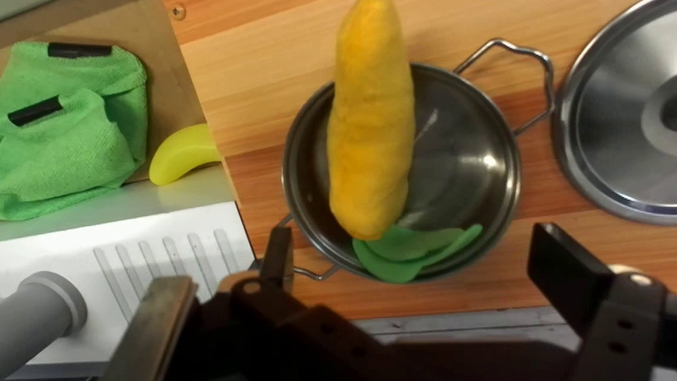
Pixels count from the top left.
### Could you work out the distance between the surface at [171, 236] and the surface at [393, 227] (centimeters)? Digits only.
13.8

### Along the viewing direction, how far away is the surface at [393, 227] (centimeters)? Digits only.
21.2

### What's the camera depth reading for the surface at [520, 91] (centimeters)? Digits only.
18.9

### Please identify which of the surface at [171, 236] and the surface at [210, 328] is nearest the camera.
surface at [210, 328]

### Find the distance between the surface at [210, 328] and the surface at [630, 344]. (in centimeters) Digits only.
9.2

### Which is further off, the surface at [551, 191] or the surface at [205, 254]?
surface at [205, 254]

